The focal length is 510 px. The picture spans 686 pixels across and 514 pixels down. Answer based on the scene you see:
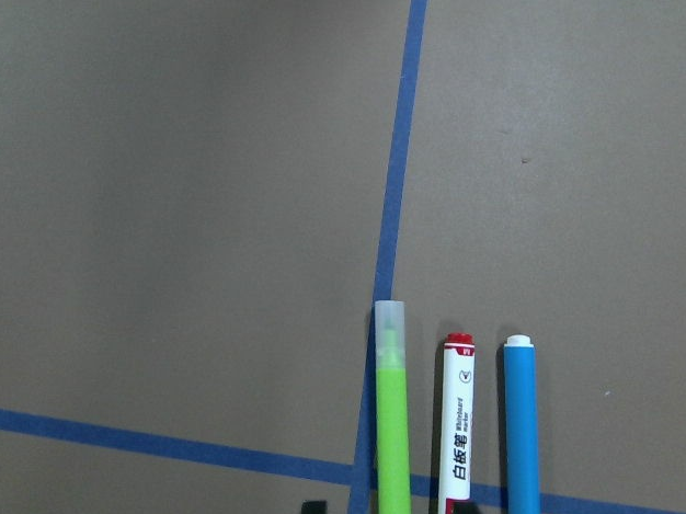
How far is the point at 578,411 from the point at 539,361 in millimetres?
32

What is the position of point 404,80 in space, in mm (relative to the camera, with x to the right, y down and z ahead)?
(38, -107, 307)

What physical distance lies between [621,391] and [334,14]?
0.906ft

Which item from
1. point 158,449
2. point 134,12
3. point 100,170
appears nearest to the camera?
point 158,449

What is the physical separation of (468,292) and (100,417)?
0.675 ft

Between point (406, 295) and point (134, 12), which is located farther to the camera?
point (134, 12)

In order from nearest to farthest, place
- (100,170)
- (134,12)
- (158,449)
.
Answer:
(158,449)
(100,170)
(134,12)

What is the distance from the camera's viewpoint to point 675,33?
1.046 ft

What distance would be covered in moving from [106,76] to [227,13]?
0.082m

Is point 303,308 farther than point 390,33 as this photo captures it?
No

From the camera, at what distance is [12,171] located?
28.8cm

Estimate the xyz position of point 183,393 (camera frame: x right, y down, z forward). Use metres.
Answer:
(-0.083, 0.072, 0.266)

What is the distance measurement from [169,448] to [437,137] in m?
0.226

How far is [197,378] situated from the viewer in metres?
0.267

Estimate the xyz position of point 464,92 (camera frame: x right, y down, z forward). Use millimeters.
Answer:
(74, -100, 306)

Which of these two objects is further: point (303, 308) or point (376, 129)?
point (376, 129)

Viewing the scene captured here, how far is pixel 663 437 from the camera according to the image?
0.267 metres

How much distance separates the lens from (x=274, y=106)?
0.301 metres

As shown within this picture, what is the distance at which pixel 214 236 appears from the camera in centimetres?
28.4

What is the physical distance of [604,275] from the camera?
28.5 cm

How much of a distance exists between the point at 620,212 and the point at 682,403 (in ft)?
0.360

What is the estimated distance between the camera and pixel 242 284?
0.913 ft

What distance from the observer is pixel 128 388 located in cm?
26.5
